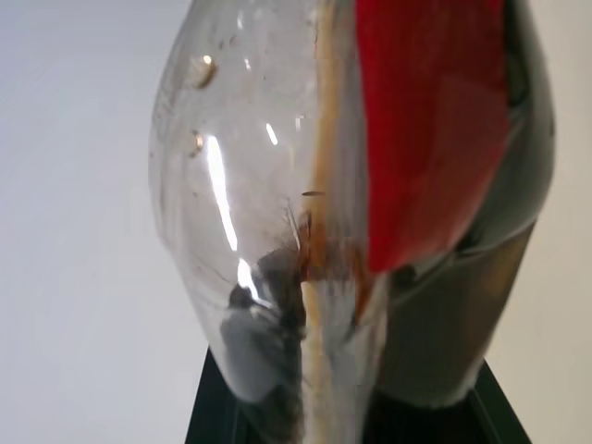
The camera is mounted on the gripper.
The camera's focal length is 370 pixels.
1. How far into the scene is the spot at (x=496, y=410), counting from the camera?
The depth is 63mm.
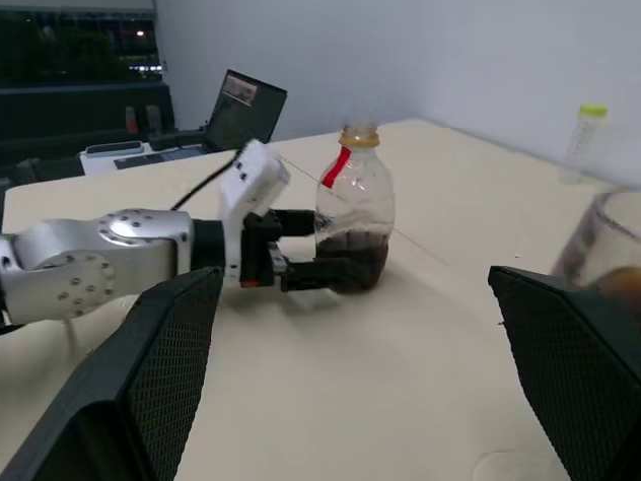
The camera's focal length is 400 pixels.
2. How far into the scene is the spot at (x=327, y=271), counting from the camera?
The depth is 333mm.
